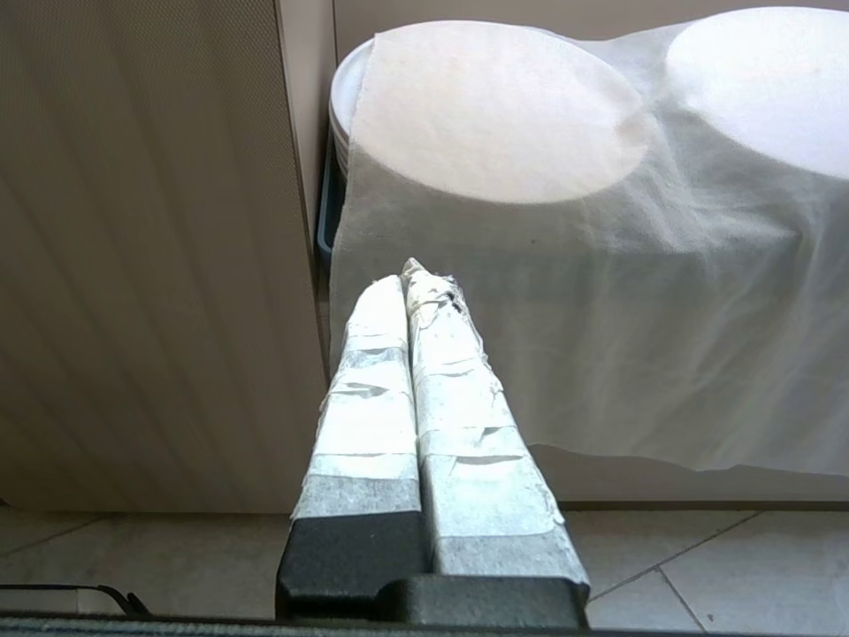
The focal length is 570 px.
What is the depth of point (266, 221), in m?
0.332
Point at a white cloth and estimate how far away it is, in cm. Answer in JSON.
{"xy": [684, 259], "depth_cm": 36.6}
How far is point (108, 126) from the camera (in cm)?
28.7
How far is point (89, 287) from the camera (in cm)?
38.2
